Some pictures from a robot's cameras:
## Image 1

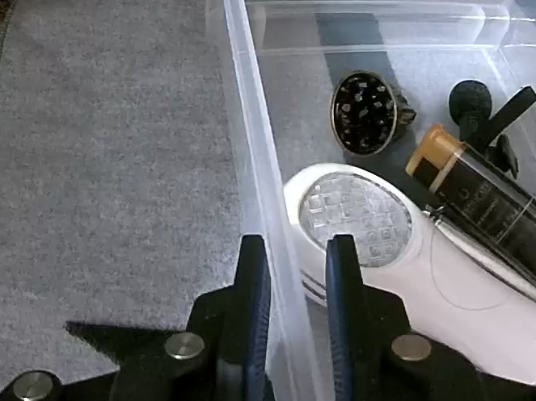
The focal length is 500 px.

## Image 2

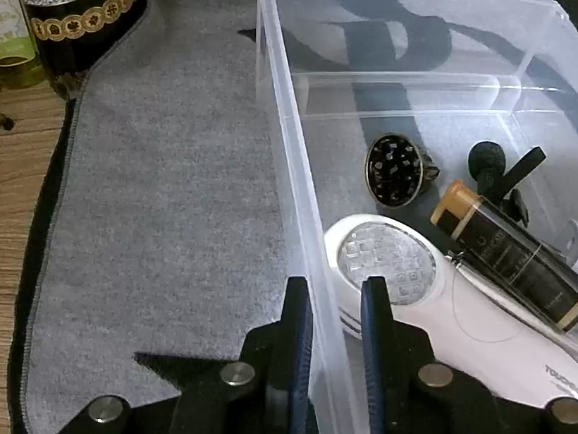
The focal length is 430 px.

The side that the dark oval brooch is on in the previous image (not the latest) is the right.
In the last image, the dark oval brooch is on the right.
